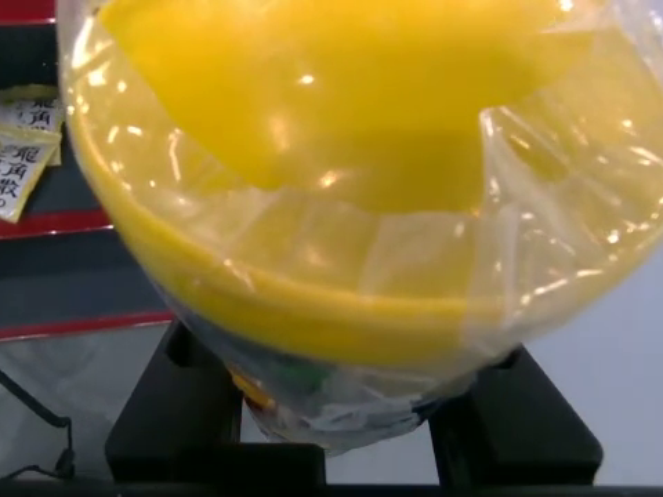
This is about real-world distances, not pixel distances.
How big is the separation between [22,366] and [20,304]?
0.16m

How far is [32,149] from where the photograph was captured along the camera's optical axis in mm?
780

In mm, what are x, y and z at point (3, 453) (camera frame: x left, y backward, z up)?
(784, -1014, -492)

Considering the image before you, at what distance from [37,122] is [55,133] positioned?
0.190 ft

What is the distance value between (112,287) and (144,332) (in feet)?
0.49

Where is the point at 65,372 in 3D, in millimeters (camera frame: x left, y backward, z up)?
(683, -1105, -319)

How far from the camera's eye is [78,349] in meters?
1.13

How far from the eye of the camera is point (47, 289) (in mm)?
1099

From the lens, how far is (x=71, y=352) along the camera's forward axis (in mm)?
1126

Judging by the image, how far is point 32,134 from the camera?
2.606 feet

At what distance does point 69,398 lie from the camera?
1.09 meters

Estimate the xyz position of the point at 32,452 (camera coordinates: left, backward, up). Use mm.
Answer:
(720, -1027, -492)

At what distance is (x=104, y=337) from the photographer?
3.790ft

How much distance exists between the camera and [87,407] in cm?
108.7

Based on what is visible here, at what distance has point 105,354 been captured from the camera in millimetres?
1141
